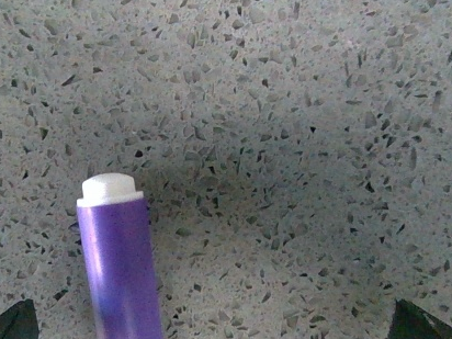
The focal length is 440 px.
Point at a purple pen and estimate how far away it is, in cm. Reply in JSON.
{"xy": [111, 208], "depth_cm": 9.4}
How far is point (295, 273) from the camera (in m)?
0.106
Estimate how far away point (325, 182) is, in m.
0.104
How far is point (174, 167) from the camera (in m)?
0.104
